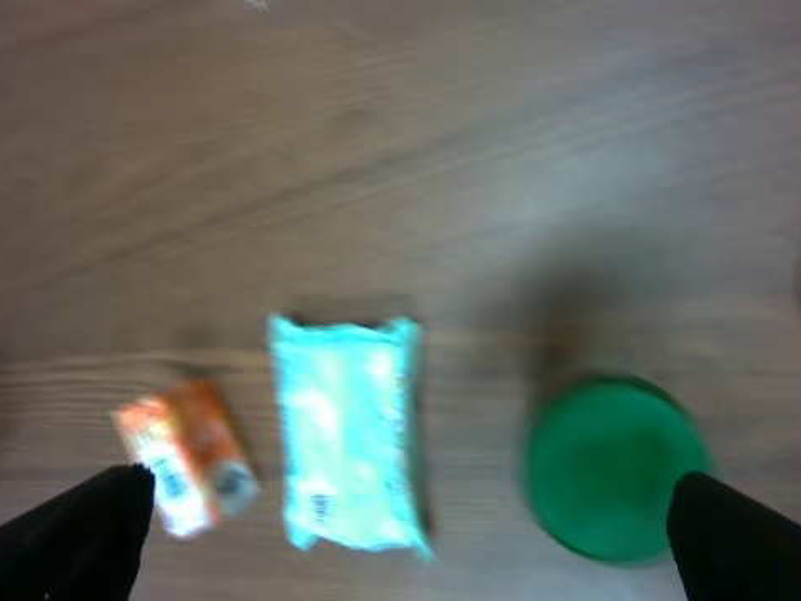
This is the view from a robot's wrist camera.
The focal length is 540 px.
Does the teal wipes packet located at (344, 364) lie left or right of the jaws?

left

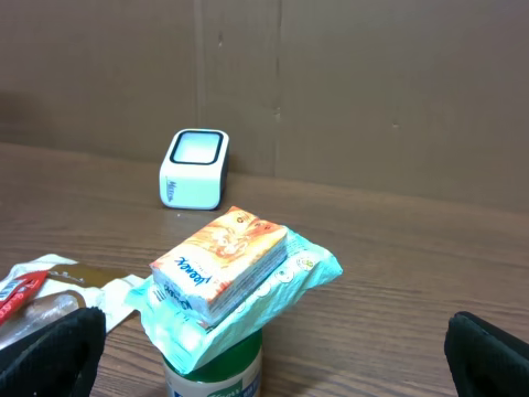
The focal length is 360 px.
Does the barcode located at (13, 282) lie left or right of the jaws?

left

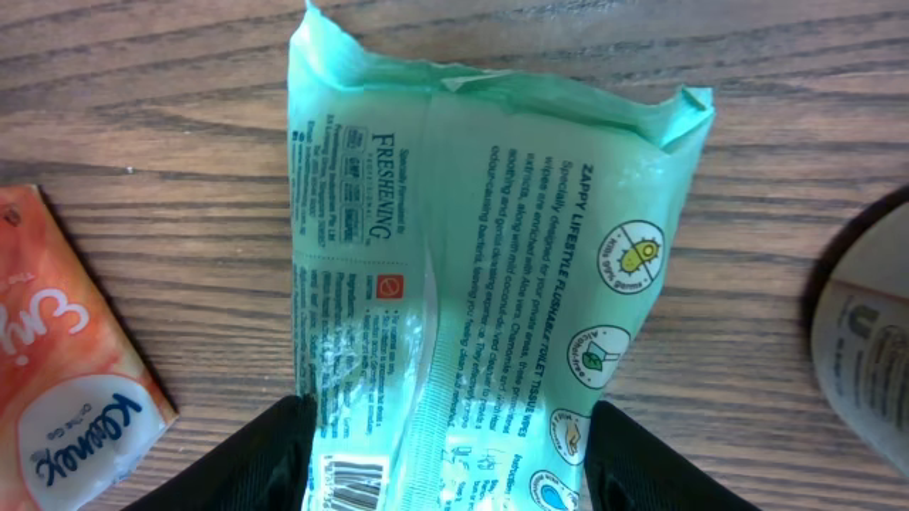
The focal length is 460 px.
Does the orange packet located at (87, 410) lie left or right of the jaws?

left

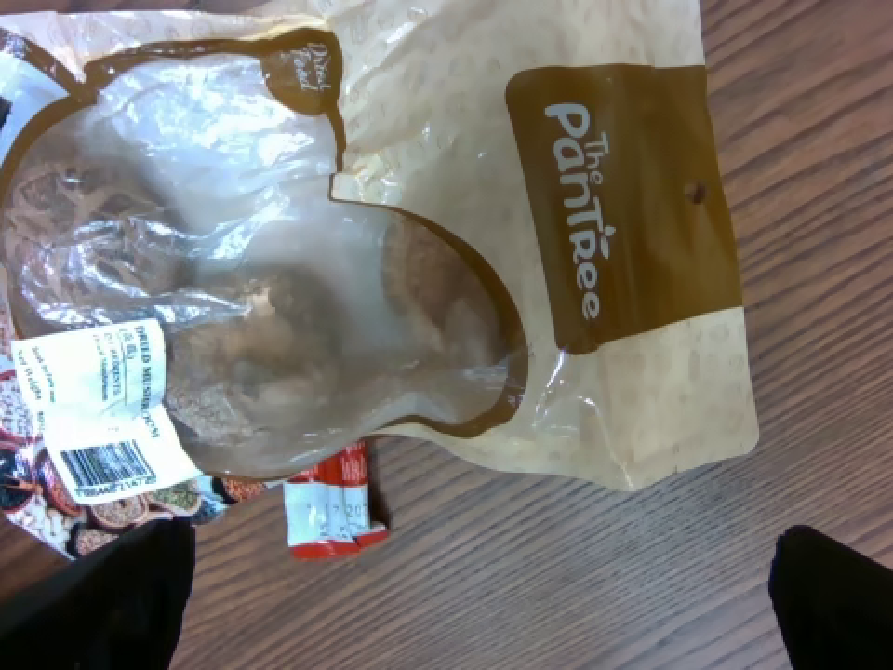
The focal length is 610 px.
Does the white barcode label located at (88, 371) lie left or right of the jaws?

left

